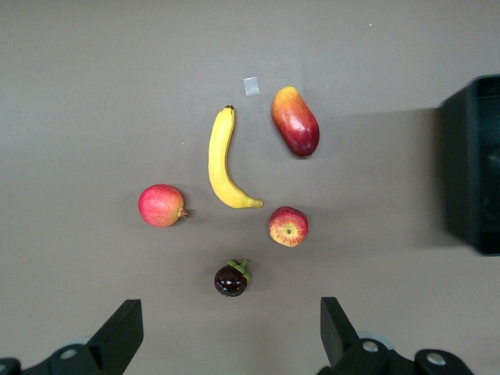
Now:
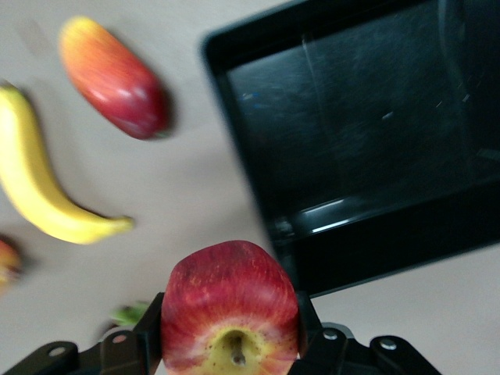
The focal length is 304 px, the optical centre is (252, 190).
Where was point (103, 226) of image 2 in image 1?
[247, 200]
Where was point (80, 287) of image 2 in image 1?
[208, 238]
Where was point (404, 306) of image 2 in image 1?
[416, 308]
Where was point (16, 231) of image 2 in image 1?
[185, 190]
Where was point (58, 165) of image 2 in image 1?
[231, 156]
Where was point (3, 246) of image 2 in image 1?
[180, 196]
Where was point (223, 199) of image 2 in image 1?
[322, 203]
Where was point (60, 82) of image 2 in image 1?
[254, 111]
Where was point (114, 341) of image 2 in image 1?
on the gripper
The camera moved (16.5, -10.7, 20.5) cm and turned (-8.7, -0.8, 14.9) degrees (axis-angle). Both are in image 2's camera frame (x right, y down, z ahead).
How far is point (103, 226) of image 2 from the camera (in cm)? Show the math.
Same point in image 1: (247, 200)
Lens distortion: small
With the camera's turn undone = (247, 200) rotated by (8.7, 0.8, -14.9) degrees = (248, 155)
Parallax in x = 248 − 103 = 145 px
Pixels from centre = 248 − 252 = -4 px
Depth = (focal length × move right − pixels from centre × move ahead) ÷ parallax = (304 × 16.5 − (-4) × 20.5) ÷ 145 = (5016 − (-82)) ÷ 145 = 5098 ÷ 145 = 35.2 cm
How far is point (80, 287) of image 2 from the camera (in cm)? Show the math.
Same point in image 1: (208, 238)
Lens distortion: small
With the camera's turn undone = (208, 238) rotated by (8.7, 0.8, -14.9) degrees = (221, 201)
Parallax in x = 221 − 80 = 141 px
Pixels from centre = 221 − 252 = -31 px
Depth = (focal length × move right − pixels from centre × move ahead) ÷ parallax = (304 × 16.5 − (-31) × 20.5) ÷ 141 = (5016 − (-635.5)) ÷ 141 = 5651.5 ÷ 141 = 40.1 cm
